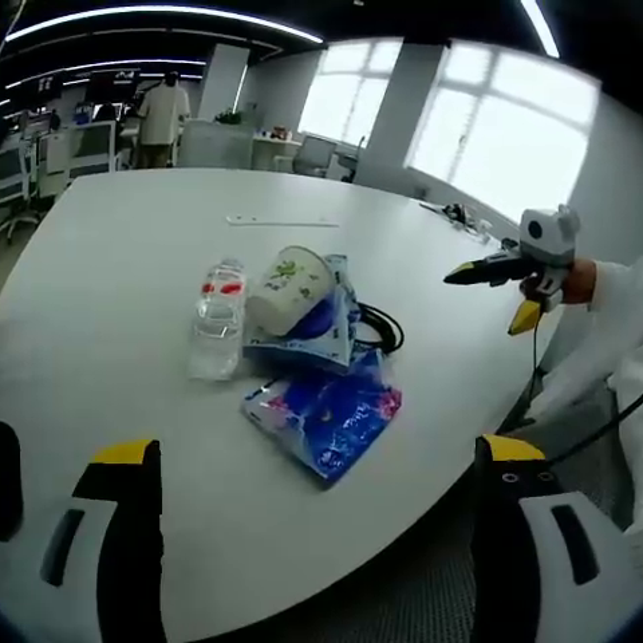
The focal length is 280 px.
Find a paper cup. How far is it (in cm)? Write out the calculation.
Position in the image: (296, 281)
Endpoints: (255, 322), (320, 257)
Apparent size = sqrt((320 - 255)^2 + (322 - 257)^2) = 92 px
Actual size: about 9.7 cm
Distance = focal length * actual size / apparent size = 280 * 9.7 / 92 = 29.5 cm
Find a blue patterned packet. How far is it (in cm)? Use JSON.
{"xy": [326, 418], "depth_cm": 24.0}
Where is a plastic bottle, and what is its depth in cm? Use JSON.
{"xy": [219, 318], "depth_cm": 25.0}
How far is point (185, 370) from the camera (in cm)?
25.1
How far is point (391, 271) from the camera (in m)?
0.57
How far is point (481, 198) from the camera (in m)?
2.12
